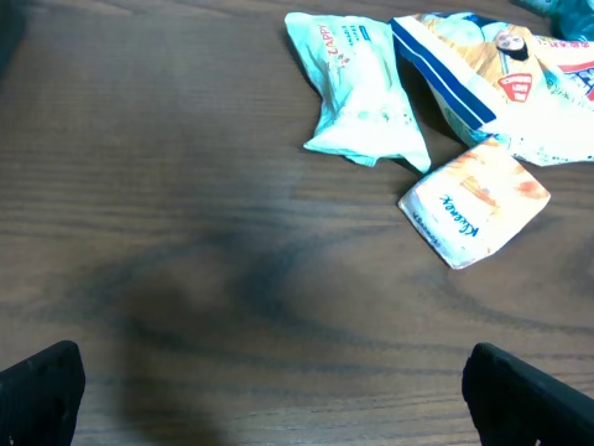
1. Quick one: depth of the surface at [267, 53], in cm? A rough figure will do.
30
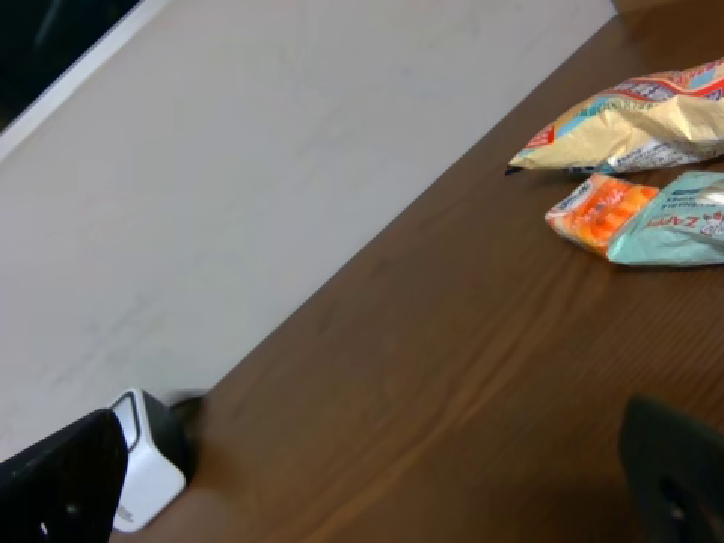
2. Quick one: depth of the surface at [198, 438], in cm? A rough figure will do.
58
